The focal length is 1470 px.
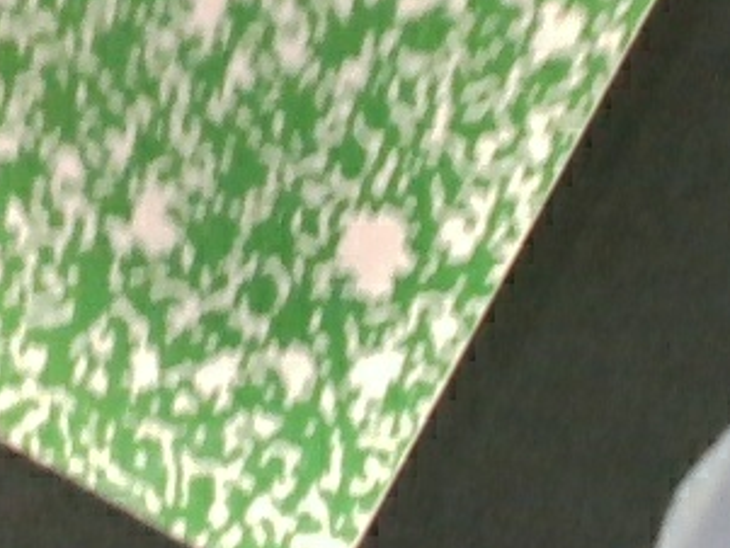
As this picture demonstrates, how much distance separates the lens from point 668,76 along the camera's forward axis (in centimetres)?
22.4

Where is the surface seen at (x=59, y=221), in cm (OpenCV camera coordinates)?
(-4.6, -0.8, 22.6)

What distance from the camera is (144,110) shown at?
22.5 cm

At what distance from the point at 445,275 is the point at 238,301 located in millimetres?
31

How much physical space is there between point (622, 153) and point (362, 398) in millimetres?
55

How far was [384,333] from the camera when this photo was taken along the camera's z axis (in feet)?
0.72

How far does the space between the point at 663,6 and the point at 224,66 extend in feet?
0.22

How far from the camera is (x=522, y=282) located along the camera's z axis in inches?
8.88

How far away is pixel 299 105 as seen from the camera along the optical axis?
0.732ft

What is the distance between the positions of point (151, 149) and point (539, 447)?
7.4cm

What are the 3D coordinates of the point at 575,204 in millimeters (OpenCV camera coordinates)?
(32, -11, 225)

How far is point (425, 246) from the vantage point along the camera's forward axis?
0.725ft

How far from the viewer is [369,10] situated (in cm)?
22.3

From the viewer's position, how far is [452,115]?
221mm

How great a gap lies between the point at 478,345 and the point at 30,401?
0.07 meters

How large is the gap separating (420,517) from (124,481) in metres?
0.04

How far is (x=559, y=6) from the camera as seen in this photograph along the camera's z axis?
22.0cm

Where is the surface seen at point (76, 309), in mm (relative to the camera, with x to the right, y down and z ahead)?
(-43, 5, 225)
